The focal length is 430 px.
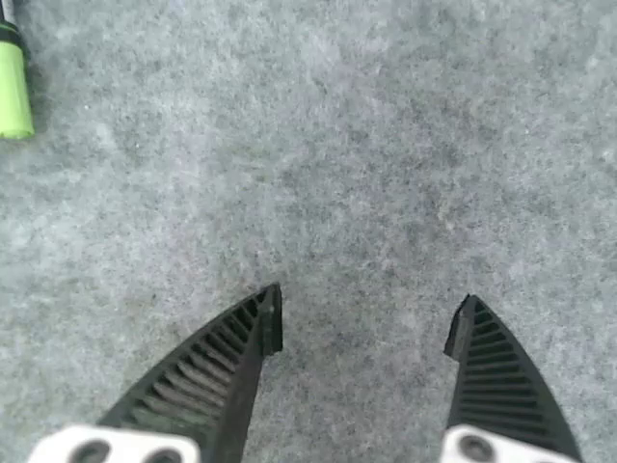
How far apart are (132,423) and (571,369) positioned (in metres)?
0.137

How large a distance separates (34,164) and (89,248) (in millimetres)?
30

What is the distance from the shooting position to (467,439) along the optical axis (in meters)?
0.074

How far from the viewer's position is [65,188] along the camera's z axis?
129 millimetres

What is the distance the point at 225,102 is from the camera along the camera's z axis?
0.139 meters

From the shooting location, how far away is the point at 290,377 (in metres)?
0.133

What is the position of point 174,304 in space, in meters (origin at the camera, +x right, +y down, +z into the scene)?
(-0.043, 0.022, 0.131)

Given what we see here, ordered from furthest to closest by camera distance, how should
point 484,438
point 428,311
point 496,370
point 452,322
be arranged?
1. point 428,311
2. point 452,322
3. point 496,370
4. point 484,438

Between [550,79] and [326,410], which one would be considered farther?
[550,79]

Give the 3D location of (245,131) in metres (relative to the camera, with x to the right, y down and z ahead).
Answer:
(-0.023, -0.032, 0.139)

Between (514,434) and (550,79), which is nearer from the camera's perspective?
(514,434)

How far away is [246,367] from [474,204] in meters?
0.094

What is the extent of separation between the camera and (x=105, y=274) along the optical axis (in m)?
0.129

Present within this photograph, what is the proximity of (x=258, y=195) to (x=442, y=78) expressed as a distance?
0.075 metres

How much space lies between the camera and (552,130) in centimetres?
15.5

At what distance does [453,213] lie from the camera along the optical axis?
147 mm

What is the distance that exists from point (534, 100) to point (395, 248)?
7.4cm

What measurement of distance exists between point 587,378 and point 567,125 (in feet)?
0.288

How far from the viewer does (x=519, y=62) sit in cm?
15.5

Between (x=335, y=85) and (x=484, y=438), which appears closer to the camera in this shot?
(x=484, y=438)

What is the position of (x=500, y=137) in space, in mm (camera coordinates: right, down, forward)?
(64, -33, 152)

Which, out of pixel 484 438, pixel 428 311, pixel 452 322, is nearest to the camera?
pixel 484 438

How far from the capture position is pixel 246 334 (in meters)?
0.109
